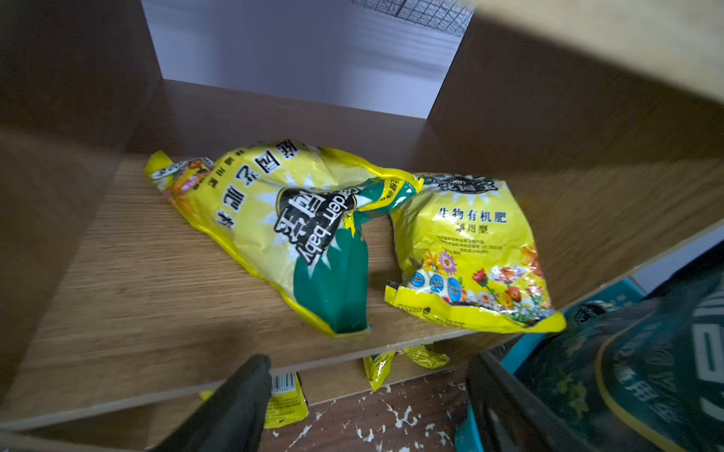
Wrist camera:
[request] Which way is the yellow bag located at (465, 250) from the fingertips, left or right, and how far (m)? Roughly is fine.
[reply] 0.06 m right
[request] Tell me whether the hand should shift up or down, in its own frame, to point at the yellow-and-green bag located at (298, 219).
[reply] up
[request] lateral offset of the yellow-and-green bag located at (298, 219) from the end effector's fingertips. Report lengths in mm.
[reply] 33 mm left
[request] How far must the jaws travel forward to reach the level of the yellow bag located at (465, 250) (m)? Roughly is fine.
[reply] ~0.07 m
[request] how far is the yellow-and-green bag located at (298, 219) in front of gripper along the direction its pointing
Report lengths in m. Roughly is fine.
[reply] ~0.05 m
